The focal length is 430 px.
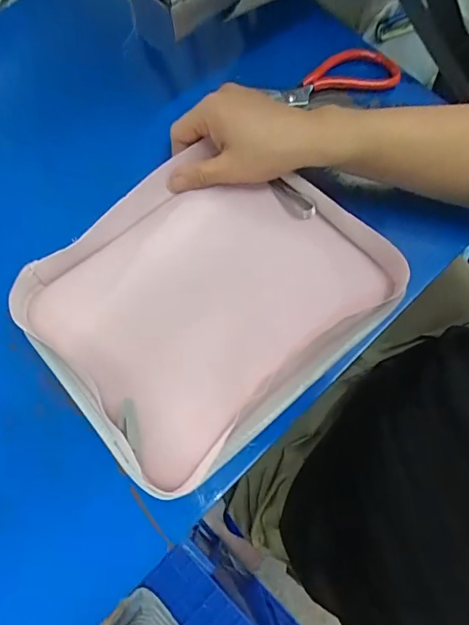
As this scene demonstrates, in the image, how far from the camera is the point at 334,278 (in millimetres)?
387

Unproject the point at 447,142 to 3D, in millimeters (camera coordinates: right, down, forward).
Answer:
(176, -141, 367)

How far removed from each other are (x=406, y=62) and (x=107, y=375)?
0.58 m

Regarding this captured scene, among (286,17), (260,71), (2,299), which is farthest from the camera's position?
(2,299)

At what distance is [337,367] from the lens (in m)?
0.38

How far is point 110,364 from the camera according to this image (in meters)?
0.37

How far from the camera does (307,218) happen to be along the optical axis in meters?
0.40

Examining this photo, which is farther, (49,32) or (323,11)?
(49,32)

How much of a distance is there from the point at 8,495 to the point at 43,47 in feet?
2.30

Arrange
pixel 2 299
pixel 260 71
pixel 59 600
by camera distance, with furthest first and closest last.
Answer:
1. pixel 2 299
2. pixel 260 71
3. pixel 59 600

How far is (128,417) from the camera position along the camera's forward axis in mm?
348

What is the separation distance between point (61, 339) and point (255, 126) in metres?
0.25

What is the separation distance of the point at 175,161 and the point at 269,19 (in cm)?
20.8

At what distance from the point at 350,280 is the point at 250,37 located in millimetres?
304

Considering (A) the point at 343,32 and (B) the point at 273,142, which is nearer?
(B) the point at 273,142

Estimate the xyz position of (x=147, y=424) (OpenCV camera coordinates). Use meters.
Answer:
(-0.071, 0.092, 0.351)

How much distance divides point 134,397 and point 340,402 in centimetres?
24.9

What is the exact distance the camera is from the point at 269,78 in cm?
59.6

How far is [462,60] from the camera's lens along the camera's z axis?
49.2cm

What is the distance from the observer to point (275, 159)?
37.9 cm

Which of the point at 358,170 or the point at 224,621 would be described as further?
the point at 224,621

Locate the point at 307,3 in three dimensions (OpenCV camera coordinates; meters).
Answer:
(0.083, -0.351, 0.502)

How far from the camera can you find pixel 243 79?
0.58m
